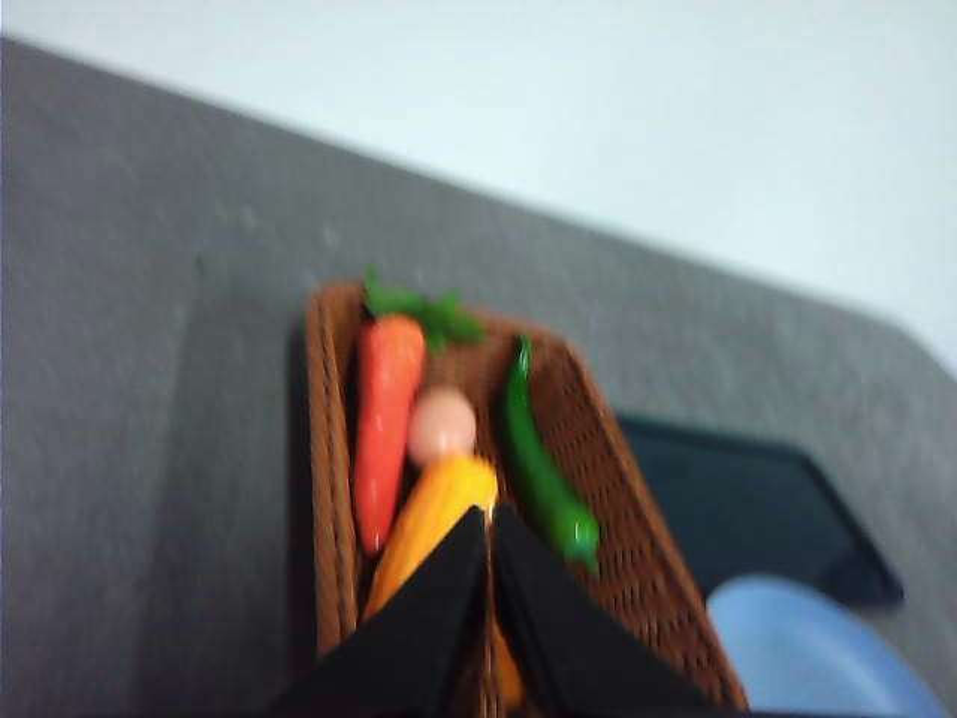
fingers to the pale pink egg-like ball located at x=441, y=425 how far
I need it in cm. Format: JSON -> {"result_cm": 27.2}
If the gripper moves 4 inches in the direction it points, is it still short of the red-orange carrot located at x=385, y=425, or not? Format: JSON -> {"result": true}
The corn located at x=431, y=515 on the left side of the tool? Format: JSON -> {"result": true}
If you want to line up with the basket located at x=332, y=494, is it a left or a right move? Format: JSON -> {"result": "left"}
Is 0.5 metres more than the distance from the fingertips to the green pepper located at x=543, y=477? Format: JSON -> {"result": true}
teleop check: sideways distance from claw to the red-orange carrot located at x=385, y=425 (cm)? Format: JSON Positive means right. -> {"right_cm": -5.9}
